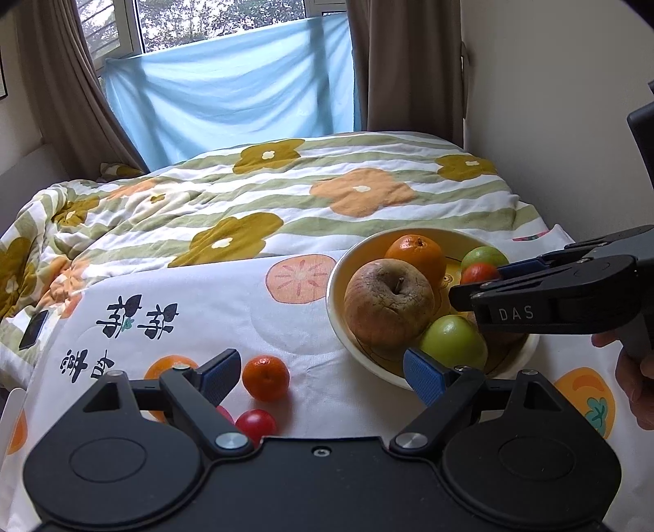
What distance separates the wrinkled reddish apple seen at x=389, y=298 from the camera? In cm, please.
Approximately 21.2 cm.
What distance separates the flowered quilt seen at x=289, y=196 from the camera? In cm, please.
Approximately 83.5 cm.
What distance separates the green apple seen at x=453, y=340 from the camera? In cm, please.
Approximately 19.2 cm.
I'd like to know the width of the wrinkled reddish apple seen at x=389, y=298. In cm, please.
Approximately 7.0 cm.
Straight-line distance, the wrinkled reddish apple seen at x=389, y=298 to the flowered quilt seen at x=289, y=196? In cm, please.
Approximately 68.7 cm.
